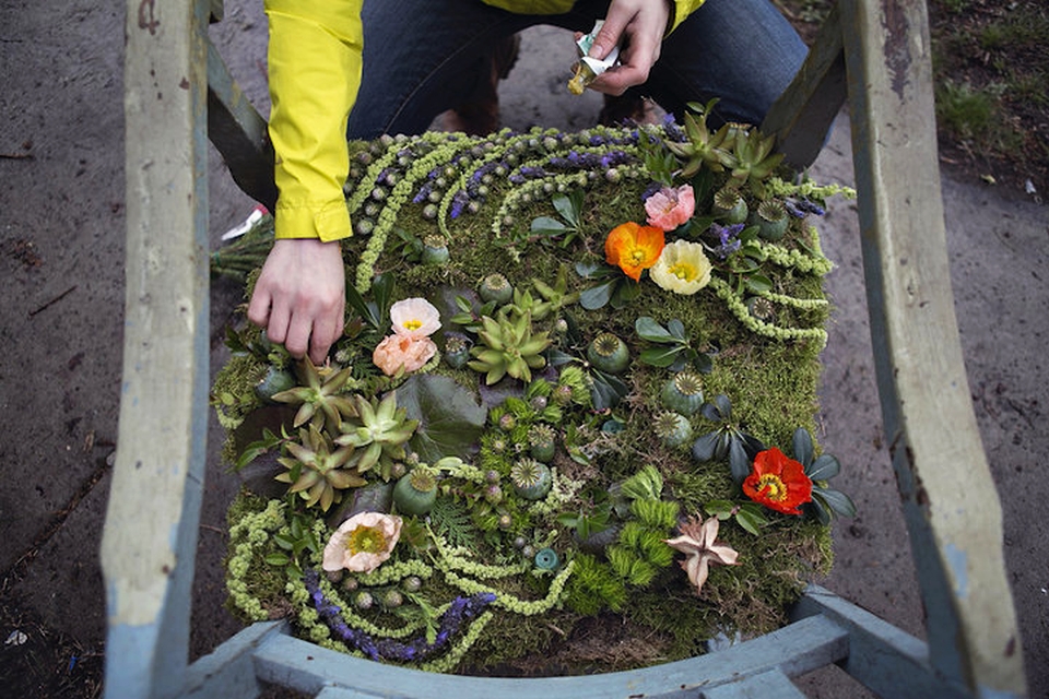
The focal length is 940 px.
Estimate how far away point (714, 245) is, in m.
0.765
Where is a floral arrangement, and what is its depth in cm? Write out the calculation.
Location: (545, 406)
Edge pixels: (231, 585), (847, 192)
Size in the image = √((847 − 231)² + (585 − 192)²) = 731 px
Physical size ≈ 56.0 cm
Depth = focal length × physical size / size in the image = 940 × 56.0 / 731 = 72.0 cm
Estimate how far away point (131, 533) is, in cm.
54.1
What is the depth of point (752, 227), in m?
0.755
